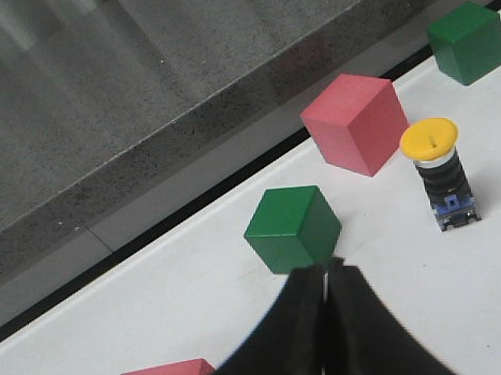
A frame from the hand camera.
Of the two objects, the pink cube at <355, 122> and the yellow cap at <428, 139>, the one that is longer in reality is the pink cube.
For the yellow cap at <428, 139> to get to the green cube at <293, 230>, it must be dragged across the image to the left.
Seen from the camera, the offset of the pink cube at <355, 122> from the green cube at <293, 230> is 0.047 meters right, 0.083 meters up and 0.051 meters forward.
